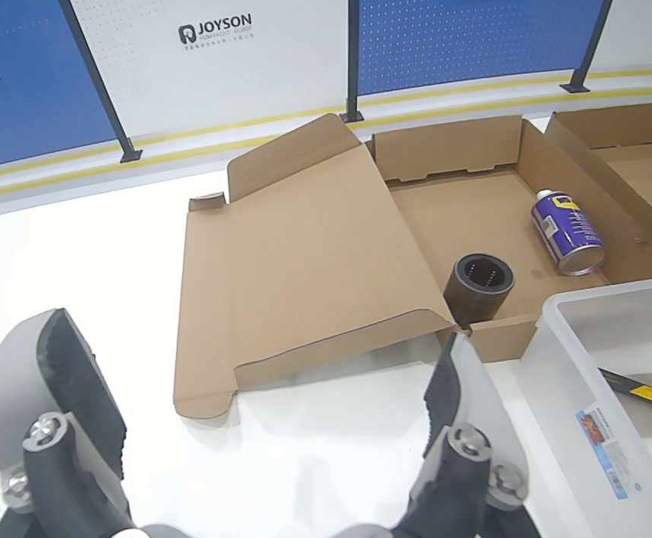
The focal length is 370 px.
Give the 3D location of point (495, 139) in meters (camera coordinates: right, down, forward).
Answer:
(0.227, -0.174, 0.559)

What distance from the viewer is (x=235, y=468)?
293 mm

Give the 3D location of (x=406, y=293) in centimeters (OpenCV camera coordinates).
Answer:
(7.2, 2.3, 35.2)

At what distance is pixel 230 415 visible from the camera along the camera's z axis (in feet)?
1.071

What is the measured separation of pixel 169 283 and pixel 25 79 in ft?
8.020

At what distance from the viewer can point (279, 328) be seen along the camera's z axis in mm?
364

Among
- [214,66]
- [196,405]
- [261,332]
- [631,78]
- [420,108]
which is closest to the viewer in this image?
[196,405]

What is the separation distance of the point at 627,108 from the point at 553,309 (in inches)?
18.27

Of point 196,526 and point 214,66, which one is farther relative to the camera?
point 214,66

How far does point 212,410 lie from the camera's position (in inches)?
12.08

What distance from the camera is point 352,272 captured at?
0.386 meters

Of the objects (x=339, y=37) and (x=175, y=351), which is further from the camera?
(x=339, y=37)

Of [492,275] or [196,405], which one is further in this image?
[492,275]

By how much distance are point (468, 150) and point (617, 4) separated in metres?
2.671

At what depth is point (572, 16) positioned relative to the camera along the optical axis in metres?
2.374

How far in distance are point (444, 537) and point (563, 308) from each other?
0.941ft

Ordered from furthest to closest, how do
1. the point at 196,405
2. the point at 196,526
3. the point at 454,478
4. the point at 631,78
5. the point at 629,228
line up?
the point at 631,78 → the point at 629,228 → the point at 196,405 → the point at 196,526 → the point at 454,478

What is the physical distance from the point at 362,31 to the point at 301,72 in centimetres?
38.5

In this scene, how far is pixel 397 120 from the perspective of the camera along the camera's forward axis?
239.9cm

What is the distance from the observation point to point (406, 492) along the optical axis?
0.287m

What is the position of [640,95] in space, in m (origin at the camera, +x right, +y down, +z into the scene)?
(1.890, -1.042, 2.514)

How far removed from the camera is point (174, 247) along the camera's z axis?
1.612ft

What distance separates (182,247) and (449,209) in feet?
1.189
